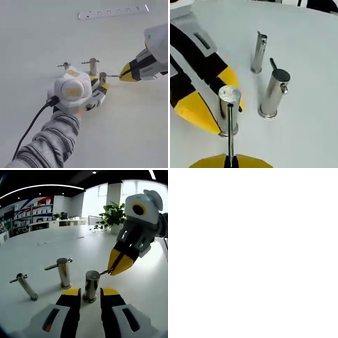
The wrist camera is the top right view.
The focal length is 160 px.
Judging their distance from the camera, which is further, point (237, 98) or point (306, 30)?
point (306, 30)

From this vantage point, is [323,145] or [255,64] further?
[255,64]

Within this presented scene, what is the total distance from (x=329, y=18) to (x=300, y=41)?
0.340 m

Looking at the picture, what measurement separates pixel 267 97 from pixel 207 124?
0.251 feet

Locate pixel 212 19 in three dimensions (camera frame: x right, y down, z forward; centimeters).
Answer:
(-10.3, -17.1, 38.0)

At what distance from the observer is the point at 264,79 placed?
0.814 feet

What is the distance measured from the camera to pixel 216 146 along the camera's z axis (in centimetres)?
16.1

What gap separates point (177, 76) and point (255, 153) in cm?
11.5

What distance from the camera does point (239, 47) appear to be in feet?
0.982

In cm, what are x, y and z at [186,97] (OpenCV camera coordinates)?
(-5.9, 1.2, 12.9)

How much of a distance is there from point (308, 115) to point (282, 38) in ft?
0.664

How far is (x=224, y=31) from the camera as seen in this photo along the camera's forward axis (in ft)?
1.104

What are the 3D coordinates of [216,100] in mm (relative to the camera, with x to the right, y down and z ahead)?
(-49, 22, 206)

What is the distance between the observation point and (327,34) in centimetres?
43.2

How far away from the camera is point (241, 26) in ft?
1.205

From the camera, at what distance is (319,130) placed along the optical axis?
0.197m

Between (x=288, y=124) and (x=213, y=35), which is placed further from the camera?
(x=213, y=35)

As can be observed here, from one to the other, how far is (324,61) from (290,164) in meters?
0.237

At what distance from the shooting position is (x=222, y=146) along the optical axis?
0.162 metres

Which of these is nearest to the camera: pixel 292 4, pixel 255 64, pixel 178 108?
pixel 178 108

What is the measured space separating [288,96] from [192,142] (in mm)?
146

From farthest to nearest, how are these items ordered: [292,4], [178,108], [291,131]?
[292,4] > [291,131] > [178,108]

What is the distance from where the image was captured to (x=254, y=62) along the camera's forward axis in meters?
0.244
